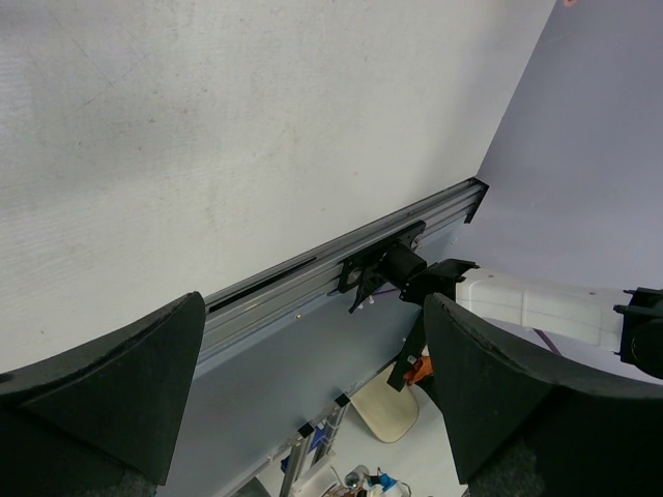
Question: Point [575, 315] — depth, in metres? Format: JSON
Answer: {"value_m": 0.458}

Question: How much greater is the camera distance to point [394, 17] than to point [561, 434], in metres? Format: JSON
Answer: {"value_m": 0.307}

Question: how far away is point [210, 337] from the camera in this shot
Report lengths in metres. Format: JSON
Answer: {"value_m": 0.461}

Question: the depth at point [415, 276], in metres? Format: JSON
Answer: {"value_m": 0.605}

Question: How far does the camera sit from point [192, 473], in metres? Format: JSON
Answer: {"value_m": 0.645}

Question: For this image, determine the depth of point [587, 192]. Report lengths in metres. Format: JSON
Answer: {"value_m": 0.698}

